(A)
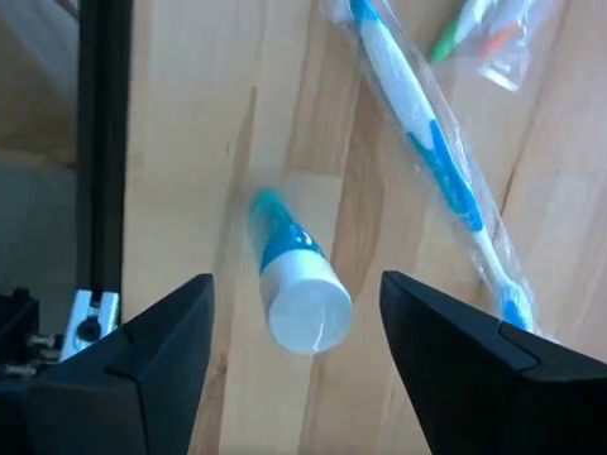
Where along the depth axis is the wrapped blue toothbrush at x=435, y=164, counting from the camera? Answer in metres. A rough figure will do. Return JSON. {"value_m": 0.19}
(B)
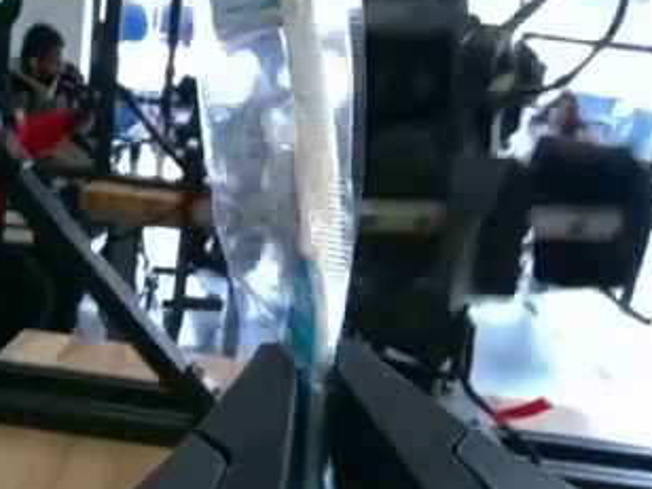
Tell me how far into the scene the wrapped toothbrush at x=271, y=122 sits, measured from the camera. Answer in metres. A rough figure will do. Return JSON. {"value_m": 0.11}
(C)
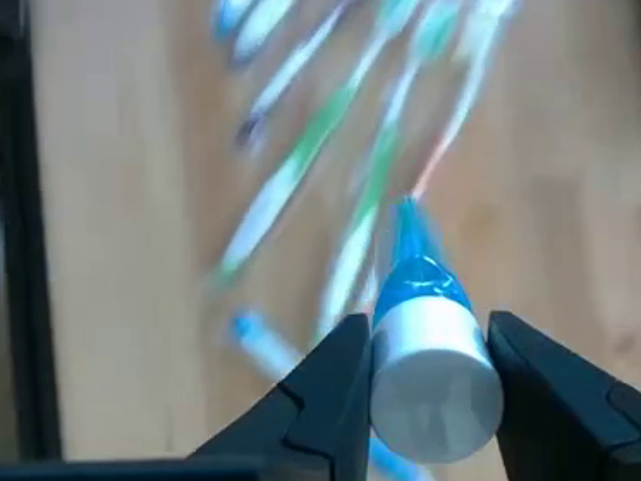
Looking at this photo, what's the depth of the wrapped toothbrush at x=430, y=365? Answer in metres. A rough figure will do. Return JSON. {"value_m": 0.09}
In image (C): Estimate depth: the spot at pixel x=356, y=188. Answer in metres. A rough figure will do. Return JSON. {"value_m": 0.29}
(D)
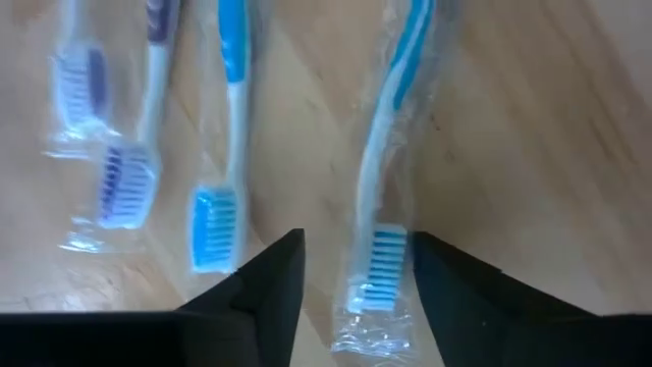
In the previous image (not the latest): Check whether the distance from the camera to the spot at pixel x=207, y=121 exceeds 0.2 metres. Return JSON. {"value": true}
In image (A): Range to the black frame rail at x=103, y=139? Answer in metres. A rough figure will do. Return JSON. {"value_m": 0.17}
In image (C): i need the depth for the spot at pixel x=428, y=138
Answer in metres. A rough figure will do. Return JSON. {"value_m": 0.29}
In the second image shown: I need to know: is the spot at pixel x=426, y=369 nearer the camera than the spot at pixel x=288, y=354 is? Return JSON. {"value": false}
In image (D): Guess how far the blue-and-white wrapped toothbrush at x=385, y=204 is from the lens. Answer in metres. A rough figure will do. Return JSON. {"value_m": 0.11}
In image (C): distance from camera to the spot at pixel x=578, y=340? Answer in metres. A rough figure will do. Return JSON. {"value_m": 0.28}
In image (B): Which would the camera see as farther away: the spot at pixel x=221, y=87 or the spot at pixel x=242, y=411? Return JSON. {"value": "spot at pixel x=221, y=87"}
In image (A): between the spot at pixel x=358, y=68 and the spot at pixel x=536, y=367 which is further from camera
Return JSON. {"value": "spot at pixel x=358, y=68"}
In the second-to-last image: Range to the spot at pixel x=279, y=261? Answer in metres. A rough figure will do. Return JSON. {"value_m": 0.29}
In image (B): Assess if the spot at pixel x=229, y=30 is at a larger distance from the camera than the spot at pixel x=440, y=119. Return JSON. {"value": false}
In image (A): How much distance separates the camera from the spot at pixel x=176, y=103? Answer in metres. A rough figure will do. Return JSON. {"value_m": 0.17}
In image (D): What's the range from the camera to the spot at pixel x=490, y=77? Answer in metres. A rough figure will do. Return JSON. {"value_m": 0.10}
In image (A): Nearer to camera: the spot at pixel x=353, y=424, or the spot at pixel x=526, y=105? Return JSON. {"value": "spot at pixel x=526, y=105"}
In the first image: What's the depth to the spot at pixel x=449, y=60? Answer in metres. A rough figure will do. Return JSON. {"value_m": 0.18}
